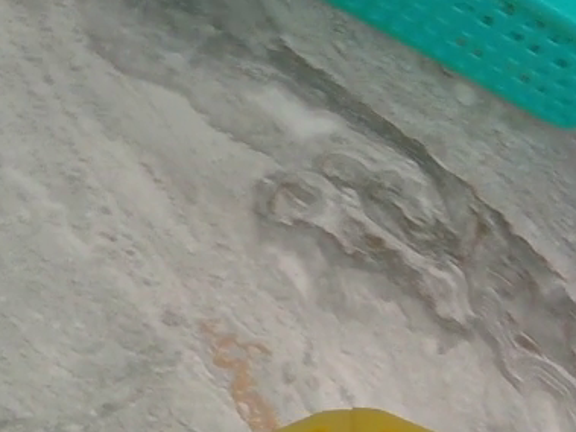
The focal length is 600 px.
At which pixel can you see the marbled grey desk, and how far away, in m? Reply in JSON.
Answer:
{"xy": [76, 235], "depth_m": 0.215}

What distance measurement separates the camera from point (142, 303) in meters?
0.215

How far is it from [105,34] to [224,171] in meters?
0.069

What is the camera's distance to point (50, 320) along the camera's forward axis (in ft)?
0.681

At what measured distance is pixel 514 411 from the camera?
0.785 ft

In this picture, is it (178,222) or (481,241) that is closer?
(178,222)

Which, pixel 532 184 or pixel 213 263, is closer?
pixel 213 263

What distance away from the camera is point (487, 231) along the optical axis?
0.835 feet

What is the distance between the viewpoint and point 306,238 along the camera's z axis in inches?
9.24

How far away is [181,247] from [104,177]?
0.037 meters

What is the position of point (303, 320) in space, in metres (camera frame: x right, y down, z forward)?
(0.006, 0.040, 0.227)

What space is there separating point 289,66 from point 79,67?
8.1 centimetres

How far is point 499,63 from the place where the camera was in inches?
9.03

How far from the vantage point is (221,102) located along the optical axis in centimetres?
23.9

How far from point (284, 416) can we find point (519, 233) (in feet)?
0.424

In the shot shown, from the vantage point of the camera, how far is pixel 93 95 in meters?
0.228

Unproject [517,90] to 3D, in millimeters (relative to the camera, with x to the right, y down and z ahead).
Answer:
(99, -54, 248)
